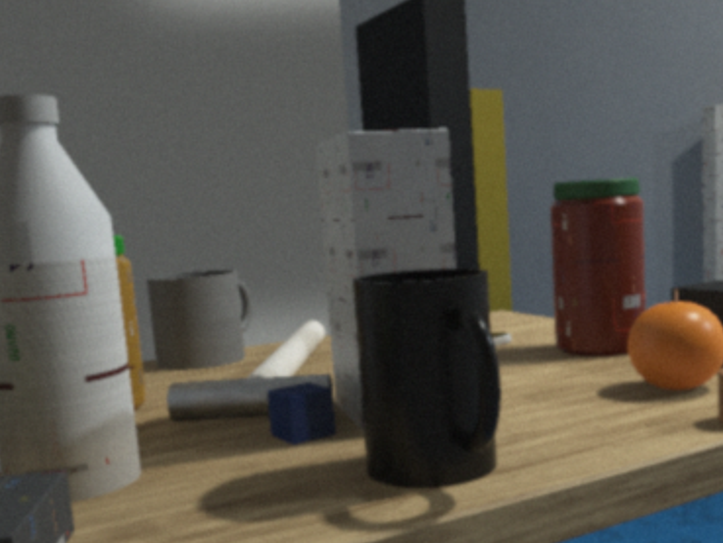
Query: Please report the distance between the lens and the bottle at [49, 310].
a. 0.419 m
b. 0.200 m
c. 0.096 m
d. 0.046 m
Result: a
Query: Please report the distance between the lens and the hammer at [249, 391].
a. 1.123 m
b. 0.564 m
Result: b
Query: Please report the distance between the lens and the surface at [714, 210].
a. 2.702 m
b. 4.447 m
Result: a
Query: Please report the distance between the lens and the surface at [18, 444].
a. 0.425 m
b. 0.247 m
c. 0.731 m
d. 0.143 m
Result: a
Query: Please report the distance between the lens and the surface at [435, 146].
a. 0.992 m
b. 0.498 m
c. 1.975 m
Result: b
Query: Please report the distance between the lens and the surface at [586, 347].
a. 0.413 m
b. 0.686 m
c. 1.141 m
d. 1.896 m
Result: b
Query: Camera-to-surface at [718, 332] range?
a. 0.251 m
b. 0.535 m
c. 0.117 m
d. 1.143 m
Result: b
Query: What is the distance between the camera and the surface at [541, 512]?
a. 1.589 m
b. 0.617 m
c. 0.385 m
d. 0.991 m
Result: c
